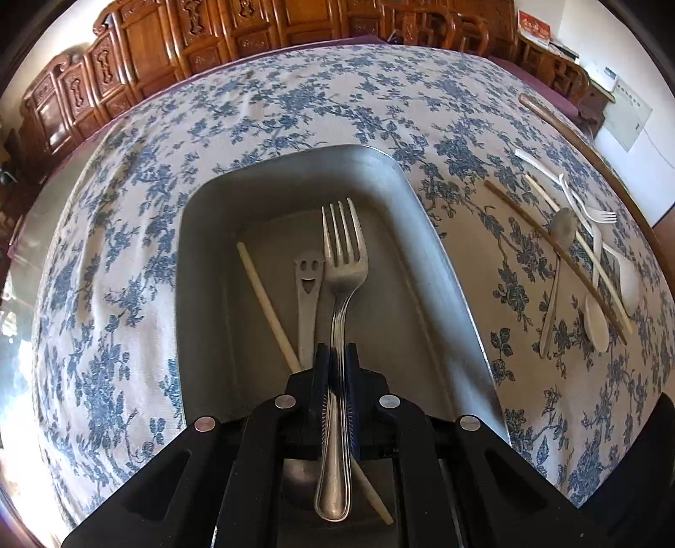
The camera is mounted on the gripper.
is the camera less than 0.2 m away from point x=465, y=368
Yes.

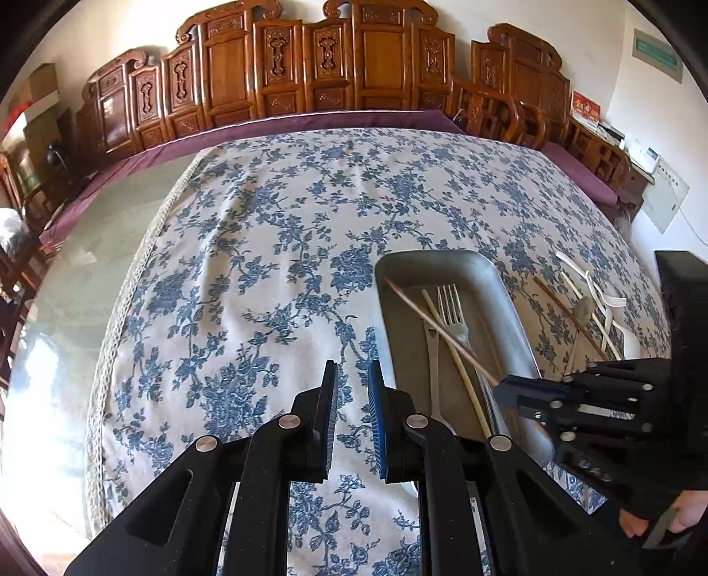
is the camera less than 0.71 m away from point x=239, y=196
Yes.

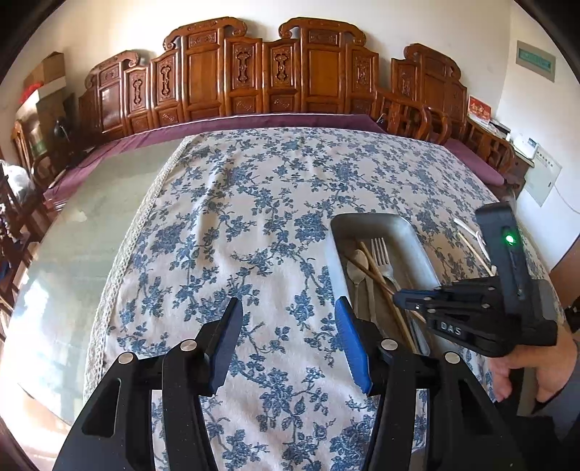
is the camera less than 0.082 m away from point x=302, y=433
No.

